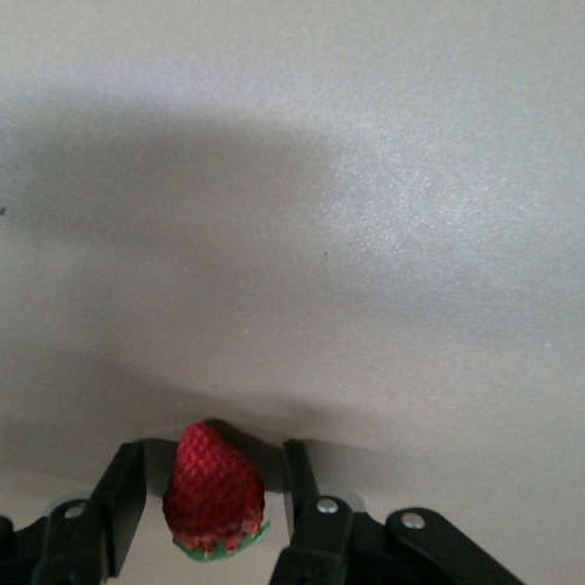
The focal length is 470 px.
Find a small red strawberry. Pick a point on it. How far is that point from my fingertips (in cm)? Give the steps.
Where the fingertips would meet: pixel (213, 466), depth ~ 16.4 cm
Small red strawberry: pixel (212, 502), depth ~ 13.3 cm
Ahead = object depth - fingertip depth = 13.3 - 16.4 = -3.1 cm
Right of the fingertips ~ 0.2 cm
Down from the fingertips ~ -0.1 cm
Total distance = sqrt(ahead**2 + right**2 + down**2) = sqrt((-3.1)**2 + 0.2**2 + (-0.1)**2) = 3.1 cm
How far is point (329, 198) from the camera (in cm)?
13.6
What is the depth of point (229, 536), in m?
0.132
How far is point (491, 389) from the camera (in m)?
0.147
